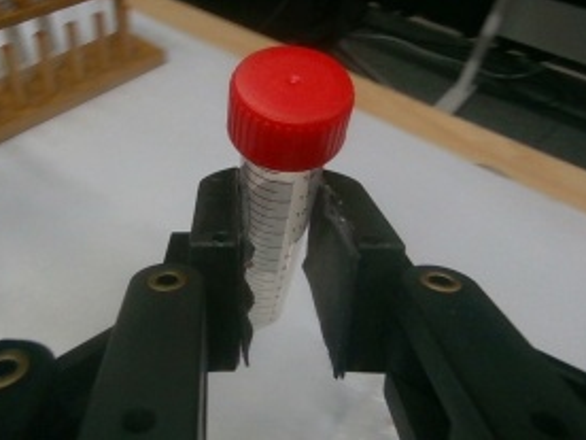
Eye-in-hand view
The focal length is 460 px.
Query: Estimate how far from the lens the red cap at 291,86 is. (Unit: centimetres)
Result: Its depth is about 6.6 centimetres.
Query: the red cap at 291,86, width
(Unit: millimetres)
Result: Roughly 17 millimetres.
